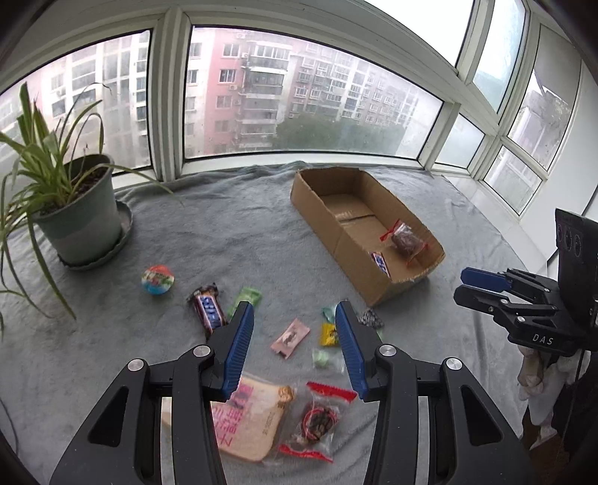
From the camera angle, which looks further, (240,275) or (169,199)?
(169,199)

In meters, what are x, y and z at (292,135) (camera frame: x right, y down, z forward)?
(-0.005, -0.268, 0.504)

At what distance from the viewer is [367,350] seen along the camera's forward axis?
7.9 cm

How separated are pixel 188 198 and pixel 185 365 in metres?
0.366

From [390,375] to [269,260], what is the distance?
267 millimetres

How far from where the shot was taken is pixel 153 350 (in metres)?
0.198

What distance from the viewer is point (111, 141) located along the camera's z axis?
0.970 ft

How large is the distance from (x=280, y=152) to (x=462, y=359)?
0.571m

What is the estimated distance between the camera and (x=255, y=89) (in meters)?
0.377

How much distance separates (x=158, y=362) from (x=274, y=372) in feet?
0.418

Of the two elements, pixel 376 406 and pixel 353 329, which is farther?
pixel 376 406

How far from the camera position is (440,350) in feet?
0.878

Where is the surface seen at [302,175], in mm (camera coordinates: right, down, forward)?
(13, -130, 400)

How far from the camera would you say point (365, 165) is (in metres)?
0.629

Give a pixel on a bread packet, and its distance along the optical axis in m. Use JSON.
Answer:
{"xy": [248, 419], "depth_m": 0.149}

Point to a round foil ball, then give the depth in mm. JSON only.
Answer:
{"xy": [158, 280], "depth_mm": 240}

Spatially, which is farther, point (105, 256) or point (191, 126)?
point (191, 126)

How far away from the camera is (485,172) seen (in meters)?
1.054

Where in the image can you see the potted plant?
(80,220)

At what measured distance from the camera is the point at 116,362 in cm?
17.2
